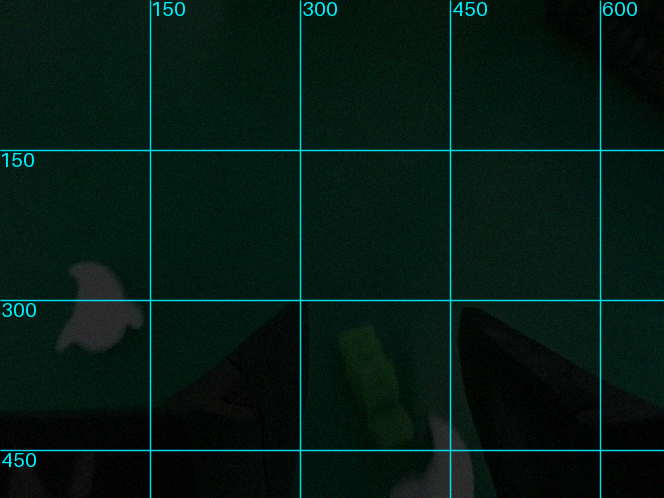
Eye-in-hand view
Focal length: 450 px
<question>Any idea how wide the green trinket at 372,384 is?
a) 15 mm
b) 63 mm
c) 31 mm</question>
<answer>a</answer>
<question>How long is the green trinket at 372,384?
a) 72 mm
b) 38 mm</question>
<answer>b</answer>
